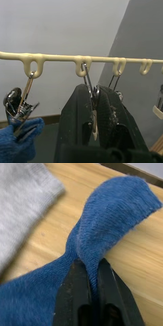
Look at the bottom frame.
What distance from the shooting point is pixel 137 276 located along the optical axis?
0.416 feet

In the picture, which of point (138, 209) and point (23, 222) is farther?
point (23, 222)

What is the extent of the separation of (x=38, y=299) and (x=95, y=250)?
5.2 centimetres

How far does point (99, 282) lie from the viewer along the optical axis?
68mm

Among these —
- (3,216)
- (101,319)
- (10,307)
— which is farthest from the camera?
(3,216)

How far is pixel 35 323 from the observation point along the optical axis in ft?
0.28

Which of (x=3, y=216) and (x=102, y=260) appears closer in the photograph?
(x=102, y=260)

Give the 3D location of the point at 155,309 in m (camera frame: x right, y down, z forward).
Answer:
(0.061, 0.053, 0.119)

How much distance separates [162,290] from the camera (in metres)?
0.12

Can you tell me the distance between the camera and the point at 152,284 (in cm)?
12.6

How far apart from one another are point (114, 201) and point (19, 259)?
91 millimetres

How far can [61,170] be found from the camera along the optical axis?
15.9 cm

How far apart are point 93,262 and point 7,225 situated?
0.10 m

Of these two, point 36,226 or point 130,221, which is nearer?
point 130,221

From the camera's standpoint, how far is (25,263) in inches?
4.74

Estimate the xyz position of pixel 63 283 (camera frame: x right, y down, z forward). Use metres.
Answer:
(-0.008, 0.019, 0.068)

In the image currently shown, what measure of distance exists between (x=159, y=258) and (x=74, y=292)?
0.338 feet

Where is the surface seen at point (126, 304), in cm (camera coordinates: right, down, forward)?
(1.9, 2.6, 6.2)

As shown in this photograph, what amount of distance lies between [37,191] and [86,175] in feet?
0.19

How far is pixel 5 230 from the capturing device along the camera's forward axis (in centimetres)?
12.7

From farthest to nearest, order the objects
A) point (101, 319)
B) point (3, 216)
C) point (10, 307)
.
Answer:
1. point (3, 216)
2. point (10, 307)
3. point (101, 319)

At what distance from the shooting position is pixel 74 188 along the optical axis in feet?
0.50

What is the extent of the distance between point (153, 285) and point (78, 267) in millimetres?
84
